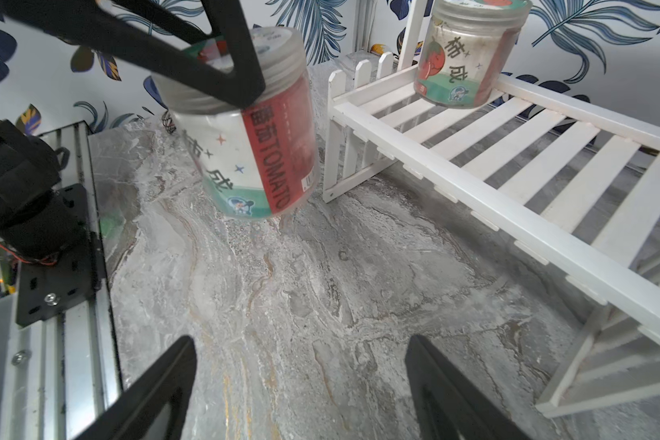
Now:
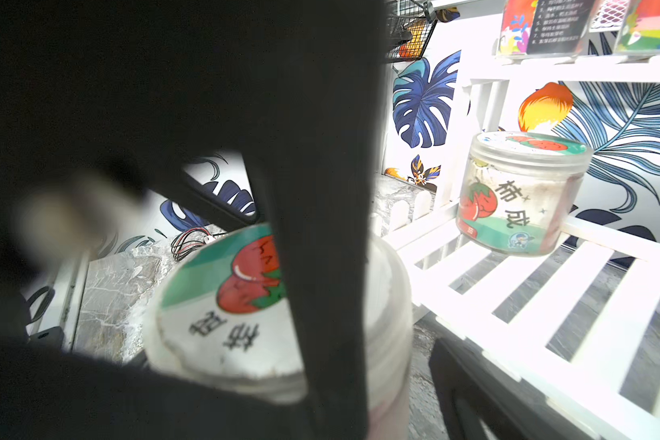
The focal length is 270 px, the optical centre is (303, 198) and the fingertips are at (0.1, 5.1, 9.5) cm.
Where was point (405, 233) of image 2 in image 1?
[367, 91]
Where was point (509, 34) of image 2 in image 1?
out of view
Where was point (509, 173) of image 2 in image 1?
[457, 30]
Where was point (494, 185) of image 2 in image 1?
[444, 43]
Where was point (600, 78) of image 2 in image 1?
out of view
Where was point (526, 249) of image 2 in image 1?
[462, 101]
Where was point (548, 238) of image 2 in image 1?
[481, 93]
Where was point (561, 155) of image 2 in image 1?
[499, 10]
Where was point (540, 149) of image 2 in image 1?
[487, 4]
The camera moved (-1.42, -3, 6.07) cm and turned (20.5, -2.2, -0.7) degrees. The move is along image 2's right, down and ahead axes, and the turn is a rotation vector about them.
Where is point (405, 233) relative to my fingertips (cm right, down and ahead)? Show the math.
Match in image 1: (367, 91)
Lens distortion: small, but non-square pixels can throw off triangulation
Depth by eye: about 25.6 cm
Right of the camera: about 9.7 cm
Down from the camera: about 3.1 cm
Offset = (right, down, depth) - fingertips = (9.7, 3.1, 25.6) - (0.1, 5.1, 9.5) = (9.6, -2.0, 16.1) cm
Would closing now pinch that exact spot? no
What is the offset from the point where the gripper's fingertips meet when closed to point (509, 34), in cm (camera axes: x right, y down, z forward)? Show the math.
Match in image 1: out of view, so can't triangulate
Depth by eye: about 21.3 cm
Right of the camera: about 16.4 cm
Down from the camera: about -12.1 cm
Offset = (right, down, depth) - fingertips = (16.4, -12.1, 21.3) - (0.1, 5.1, 9.5) = (16.3, -17.2, 11.8) cm
Would closing now pinch that exact spot? no
